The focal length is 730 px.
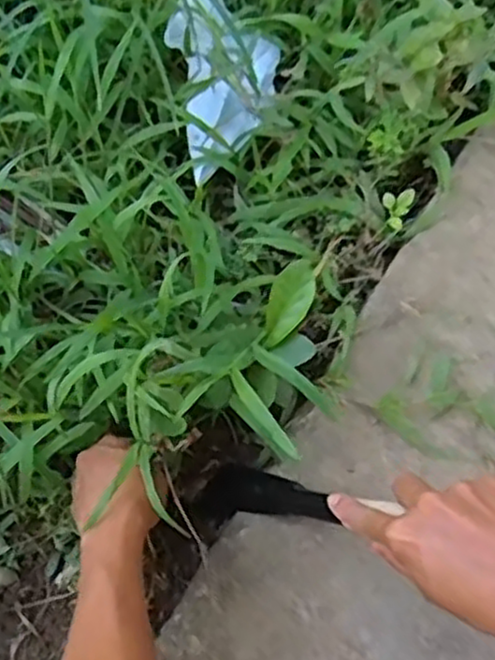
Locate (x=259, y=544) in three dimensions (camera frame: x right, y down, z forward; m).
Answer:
(0.009, 0.156, 0.520)

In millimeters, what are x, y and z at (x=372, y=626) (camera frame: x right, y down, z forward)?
(89, 210, 508)

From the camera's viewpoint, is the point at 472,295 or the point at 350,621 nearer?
the point at 350,621

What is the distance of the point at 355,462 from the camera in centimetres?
54.8

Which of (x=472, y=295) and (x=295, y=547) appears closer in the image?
(x=295, y=547)

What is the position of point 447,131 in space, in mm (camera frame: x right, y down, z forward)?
(159, -157, 640)

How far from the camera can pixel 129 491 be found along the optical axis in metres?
0.447

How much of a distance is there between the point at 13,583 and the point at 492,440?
390 mm

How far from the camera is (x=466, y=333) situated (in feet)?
1.919

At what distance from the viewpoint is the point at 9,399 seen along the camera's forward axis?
1.672 ft

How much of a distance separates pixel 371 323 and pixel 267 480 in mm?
146

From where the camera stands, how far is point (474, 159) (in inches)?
25.12

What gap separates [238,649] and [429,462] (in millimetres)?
197

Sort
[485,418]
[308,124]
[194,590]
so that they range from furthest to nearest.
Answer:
[308,124] > [485,418] > [194,590]

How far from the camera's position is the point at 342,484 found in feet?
1.771

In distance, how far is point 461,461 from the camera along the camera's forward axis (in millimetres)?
552

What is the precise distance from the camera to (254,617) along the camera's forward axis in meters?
0.500

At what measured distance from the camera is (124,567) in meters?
0.401

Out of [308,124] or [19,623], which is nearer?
[19,623]

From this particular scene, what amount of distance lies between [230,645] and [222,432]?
0.168 m

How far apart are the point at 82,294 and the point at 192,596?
26.0 cm

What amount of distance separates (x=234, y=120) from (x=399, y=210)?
0.192 meters

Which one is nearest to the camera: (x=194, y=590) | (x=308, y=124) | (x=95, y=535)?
(x=95, y=535)
